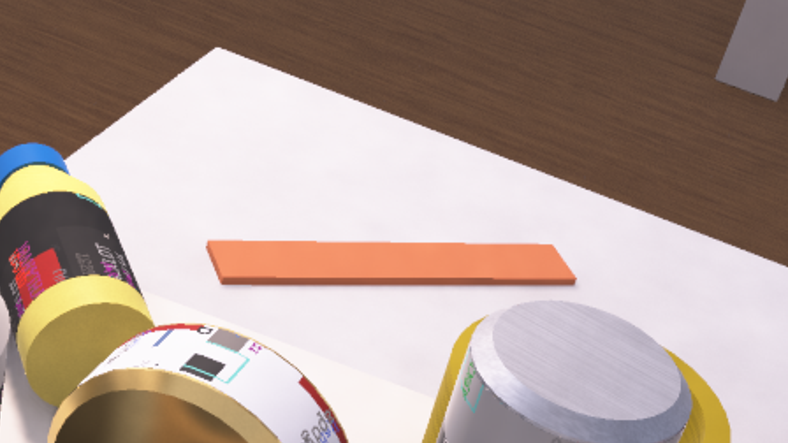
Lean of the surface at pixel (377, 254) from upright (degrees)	90°
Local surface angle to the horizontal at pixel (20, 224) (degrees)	44°
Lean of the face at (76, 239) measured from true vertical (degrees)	88°
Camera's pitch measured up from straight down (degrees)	60°
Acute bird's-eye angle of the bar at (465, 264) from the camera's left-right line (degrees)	19°
